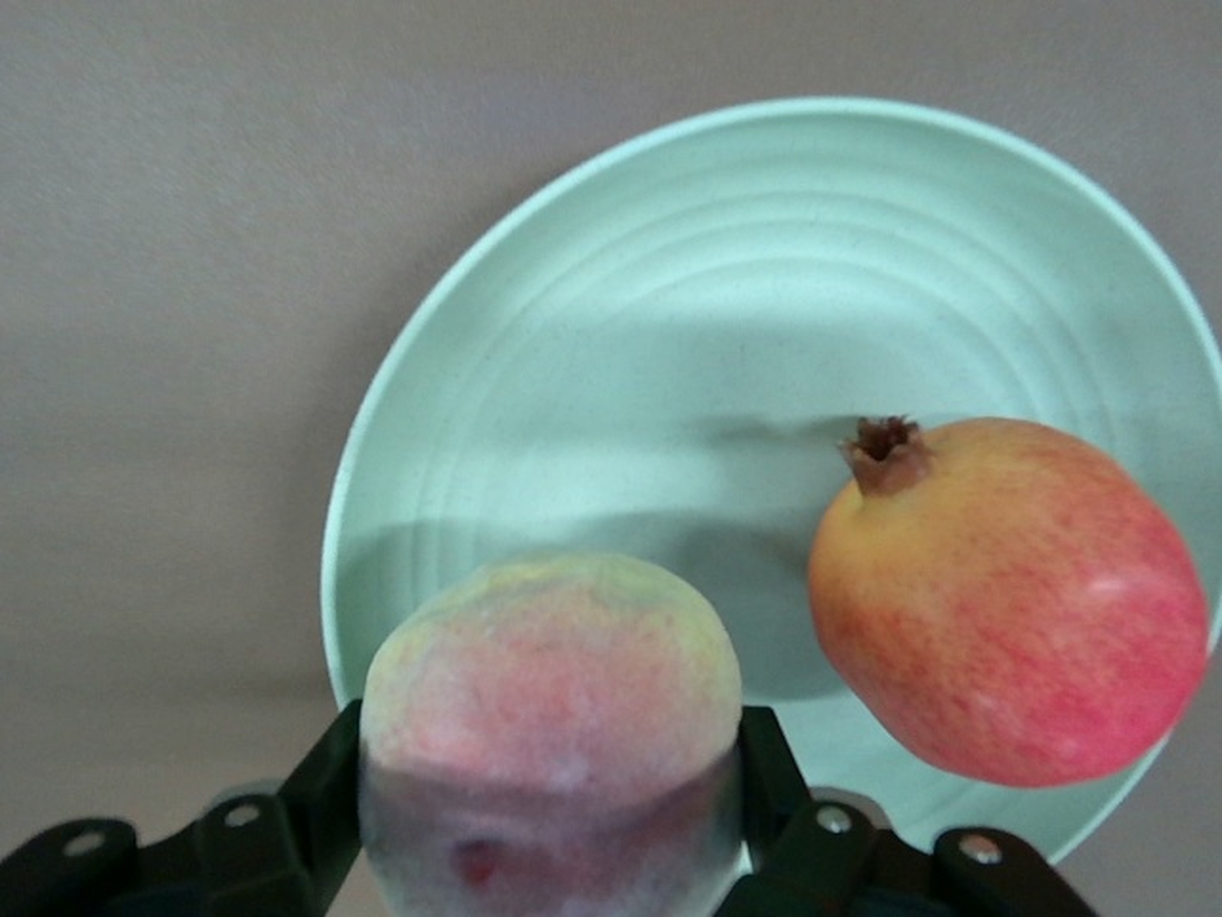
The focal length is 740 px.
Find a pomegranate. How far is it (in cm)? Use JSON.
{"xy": [1007, 597], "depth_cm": 13.5}
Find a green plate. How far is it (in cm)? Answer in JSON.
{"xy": [638, 373], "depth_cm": 18.3}
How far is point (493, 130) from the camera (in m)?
0.171
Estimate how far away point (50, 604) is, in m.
0.186
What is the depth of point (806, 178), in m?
0.169
